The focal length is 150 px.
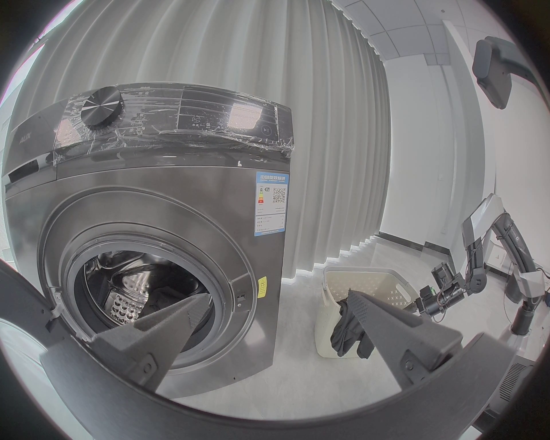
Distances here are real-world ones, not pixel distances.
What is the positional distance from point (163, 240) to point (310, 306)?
2.896ft

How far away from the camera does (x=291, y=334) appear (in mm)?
622

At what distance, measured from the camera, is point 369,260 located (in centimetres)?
135.8

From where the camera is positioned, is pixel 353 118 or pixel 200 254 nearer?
pixel 200 254

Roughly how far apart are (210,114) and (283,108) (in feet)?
0.431

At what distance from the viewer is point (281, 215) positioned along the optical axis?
27.8 cm

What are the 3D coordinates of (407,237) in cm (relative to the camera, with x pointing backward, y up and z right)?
(-172.2, -25.2, 194.2)

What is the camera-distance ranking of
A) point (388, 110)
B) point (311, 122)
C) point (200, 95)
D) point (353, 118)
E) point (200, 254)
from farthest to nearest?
point (388, 110) → point (353, 118) → point (311, 122) → point (200, 254) → point (200, 95)

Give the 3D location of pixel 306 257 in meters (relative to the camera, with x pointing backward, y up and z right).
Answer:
(-1.112, -0.291, 0.239)

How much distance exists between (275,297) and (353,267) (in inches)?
17.93

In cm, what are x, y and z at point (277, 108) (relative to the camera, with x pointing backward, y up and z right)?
(-22.1, 19.5, 0.5)

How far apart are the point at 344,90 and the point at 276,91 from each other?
27.77 inches

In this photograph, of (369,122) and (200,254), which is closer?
(200,254)

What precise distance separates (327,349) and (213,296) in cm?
55.0

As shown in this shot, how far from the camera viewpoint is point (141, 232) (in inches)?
6.57

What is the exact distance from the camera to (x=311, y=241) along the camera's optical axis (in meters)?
1.072

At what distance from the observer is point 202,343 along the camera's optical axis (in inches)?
10.31

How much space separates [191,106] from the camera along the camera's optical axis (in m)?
0.152

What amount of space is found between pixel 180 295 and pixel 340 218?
1259mm

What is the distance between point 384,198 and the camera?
1896 mm

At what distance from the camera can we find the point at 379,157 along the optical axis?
4.860 ft

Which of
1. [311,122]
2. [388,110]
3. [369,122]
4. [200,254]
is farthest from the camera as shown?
[388,110]
